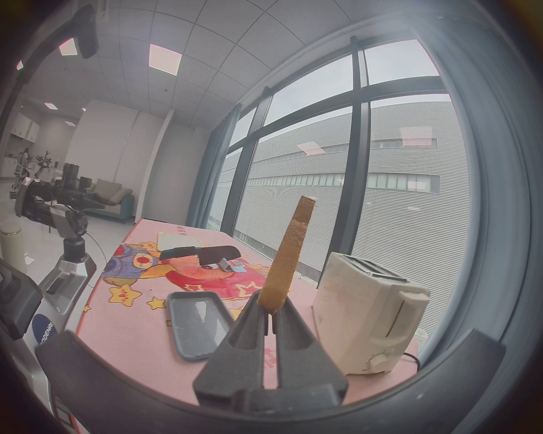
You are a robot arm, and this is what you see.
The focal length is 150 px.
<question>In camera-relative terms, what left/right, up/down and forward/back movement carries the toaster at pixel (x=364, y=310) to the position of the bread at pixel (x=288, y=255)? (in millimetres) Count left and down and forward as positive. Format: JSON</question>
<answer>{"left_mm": 110, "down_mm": -100, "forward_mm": -74}</answer>
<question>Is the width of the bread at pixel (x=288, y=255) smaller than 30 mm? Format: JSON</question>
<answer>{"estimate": true}</answer>
